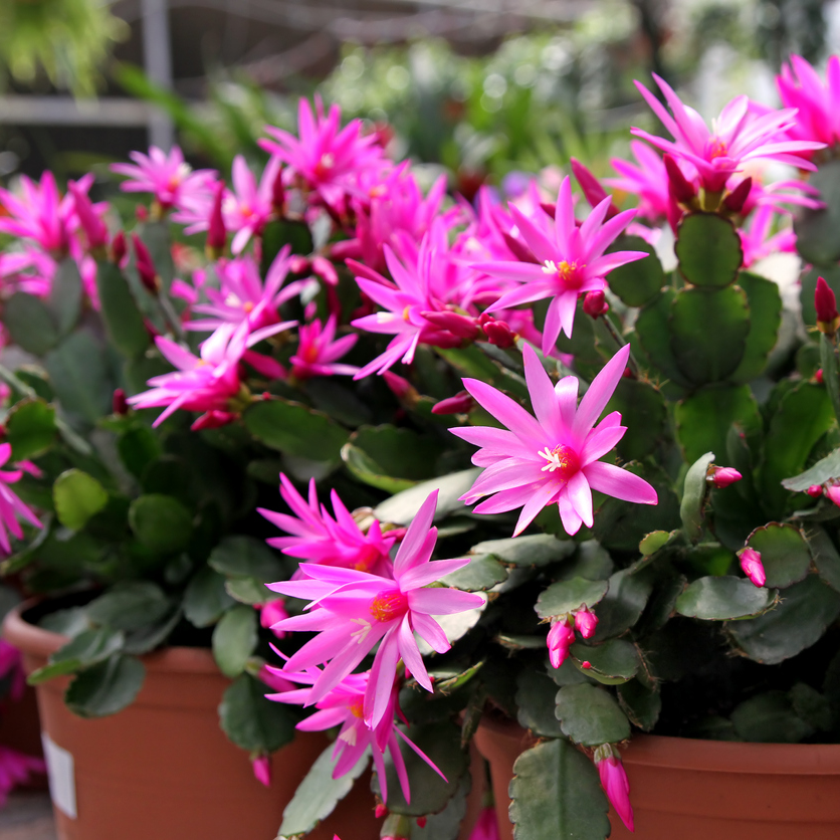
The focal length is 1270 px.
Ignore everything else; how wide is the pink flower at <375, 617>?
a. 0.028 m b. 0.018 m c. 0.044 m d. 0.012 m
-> c. 0.044 m
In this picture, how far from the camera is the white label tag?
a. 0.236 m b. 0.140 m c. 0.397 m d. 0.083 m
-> c. 0.397 m
